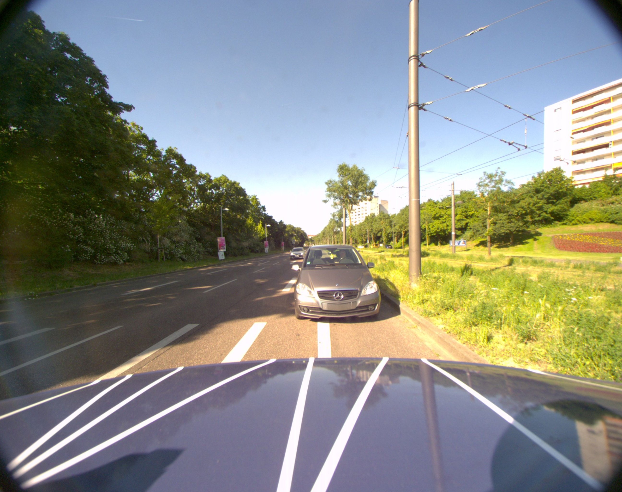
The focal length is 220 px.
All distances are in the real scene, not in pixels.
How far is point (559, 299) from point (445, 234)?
48.3 metres

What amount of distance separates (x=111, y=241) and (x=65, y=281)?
570cm

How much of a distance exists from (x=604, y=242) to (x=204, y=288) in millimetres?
45065

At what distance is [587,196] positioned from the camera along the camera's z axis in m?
36.0

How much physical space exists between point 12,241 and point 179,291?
10461mm

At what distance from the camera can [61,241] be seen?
12688 mm

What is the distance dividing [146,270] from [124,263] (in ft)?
6.51

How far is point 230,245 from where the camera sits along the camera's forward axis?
31516 millimetres

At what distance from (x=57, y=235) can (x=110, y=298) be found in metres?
8.61

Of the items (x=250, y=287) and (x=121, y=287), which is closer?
(x=250, y=287)

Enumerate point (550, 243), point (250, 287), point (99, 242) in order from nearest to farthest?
point (250, 287), point (99, 242), point (550, 243)

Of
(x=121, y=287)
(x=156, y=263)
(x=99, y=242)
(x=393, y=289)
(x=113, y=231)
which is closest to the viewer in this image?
(x=393, y=289)

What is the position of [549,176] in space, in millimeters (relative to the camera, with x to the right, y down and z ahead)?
(37870, -11446, 34842)

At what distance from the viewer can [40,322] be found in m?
5.57

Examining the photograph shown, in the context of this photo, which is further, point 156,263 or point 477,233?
point 477,233

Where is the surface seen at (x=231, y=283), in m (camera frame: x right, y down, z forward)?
(-3.83, 1.68, 10.41)

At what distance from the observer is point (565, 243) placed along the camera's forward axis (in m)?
30.0

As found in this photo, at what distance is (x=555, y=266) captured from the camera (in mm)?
12445

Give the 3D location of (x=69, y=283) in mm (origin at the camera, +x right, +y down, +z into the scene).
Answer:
(-11704, 1703, 10553)

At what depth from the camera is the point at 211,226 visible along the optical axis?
30907 mm

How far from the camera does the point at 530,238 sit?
35004 mm

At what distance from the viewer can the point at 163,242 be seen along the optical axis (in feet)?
69.5

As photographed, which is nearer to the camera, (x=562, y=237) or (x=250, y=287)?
(x=250, y=287)
